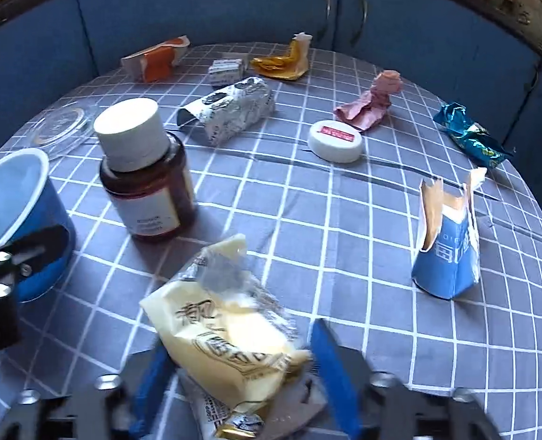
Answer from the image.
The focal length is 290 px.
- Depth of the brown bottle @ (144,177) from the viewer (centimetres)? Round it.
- It's about 12 cm away.
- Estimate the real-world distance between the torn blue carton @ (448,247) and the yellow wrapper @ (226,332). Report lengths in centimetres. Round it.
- Looks like 15 cm.
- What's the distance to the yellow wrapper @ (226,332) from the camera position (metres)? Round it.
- I'd estimate 0.09 m.
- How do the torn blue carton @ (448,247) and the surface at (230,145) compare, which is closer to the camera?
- The torn blue carton @ (448,247), I think.
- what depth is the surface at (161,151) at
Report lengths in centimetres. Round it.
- Approximately 12 cm.
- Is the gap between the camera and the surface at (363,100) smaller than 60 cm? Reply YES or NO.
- YES
